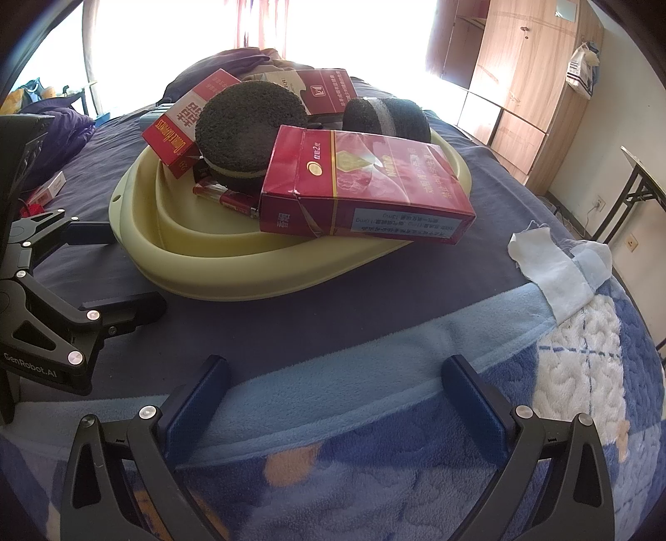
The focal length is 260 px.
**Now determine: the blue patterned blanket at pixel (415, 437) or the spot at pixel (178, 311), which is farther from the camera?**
The spot at pixel (178, 311)

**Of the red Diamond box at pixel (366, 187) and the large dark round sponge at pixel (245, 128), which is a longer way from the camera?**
The large dark round sponge

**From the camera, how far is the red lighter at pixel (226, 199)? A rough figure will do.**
0.15 m

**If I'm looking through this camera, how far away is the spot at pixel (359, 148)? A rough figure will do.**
0.11 m

